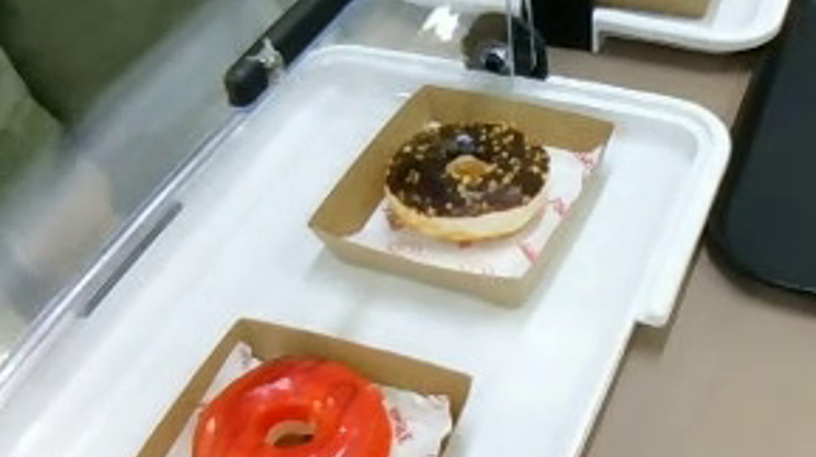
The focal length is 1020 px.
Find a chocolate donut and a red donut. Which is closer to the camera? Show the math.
Chocolate donut: at (467, 181), depth ≈ 57.3 cm
Red donut: at (292, 438), depth ≈ 44.9 cm
Compare the depths: 44.9 < 57.3
Closer to the camera: red donut
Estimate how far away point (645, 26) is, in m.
0.70
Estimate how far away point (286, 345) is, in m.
0.49
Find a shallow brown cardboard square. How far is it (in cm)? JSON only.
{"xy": [343, 212], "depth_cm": 56.9}
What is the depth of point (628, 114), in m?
0.63
